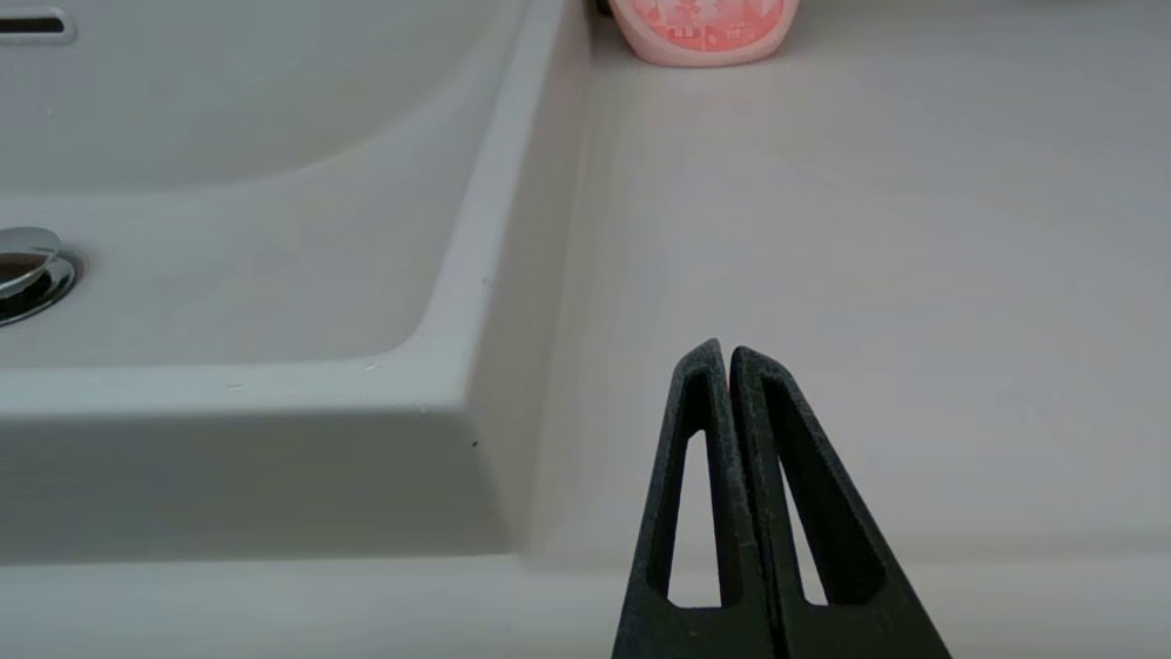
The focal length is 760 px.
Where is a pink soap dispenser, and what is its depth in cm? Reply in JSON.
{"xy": [701, 18], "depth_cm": 38.2}
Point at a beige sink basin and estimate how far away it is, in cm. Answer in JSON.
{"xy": [217, 153], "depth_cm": 41.9}
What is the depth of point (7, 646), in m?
0.18
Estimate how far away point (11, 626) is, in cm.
18.3
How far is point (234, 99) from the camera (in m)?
0.41
